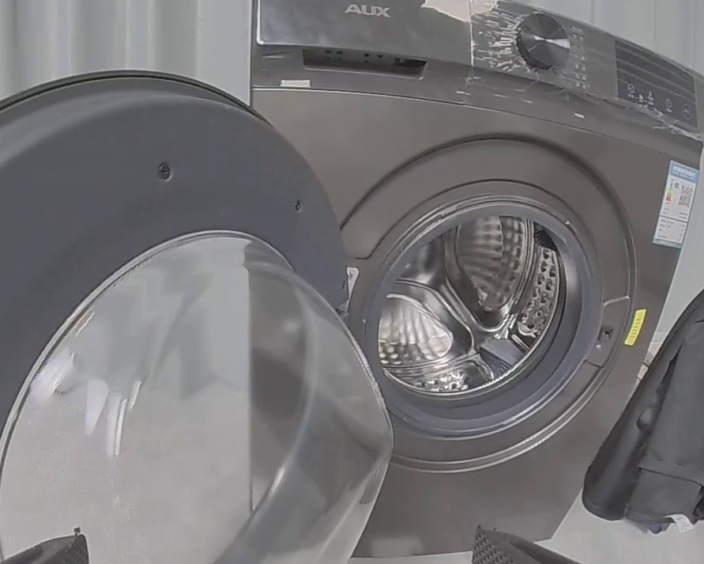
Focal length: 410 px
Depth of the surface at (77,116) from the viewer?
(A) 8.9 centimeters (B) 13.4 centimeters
B
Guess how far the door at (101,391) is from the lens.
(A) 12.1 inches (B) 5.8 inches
B
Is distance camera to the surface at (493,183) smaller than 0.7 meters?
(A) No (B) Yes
B
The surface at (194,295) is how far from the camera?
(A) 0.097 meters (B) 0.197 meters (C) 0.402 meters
B
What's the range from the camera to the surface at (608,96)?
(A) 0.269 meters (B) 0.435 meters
B
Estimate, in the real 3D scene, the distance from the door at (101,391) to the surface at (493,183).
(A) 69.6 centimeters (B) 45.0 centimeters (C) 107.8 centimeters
B
